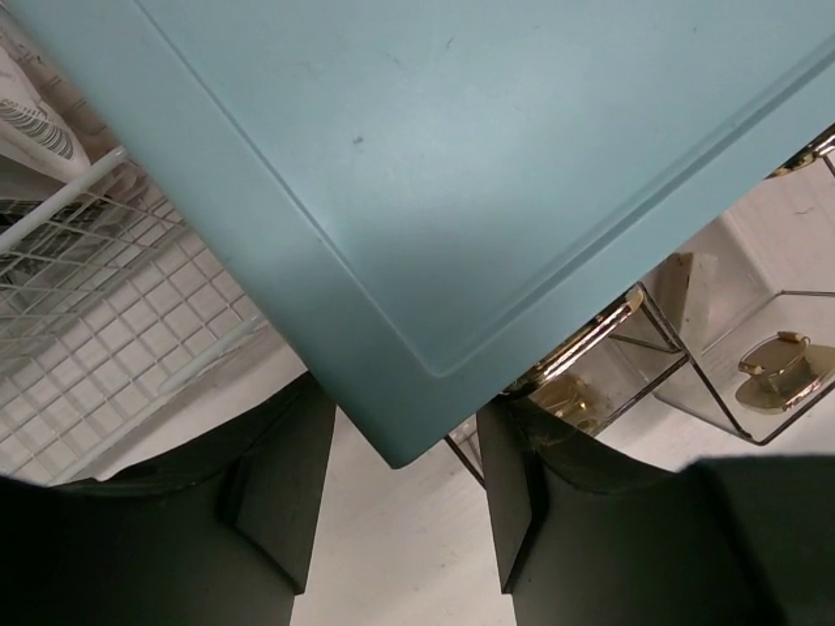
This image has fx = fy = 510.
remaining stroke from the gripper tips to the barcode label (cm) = 7
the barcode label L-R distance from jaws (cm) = left 11
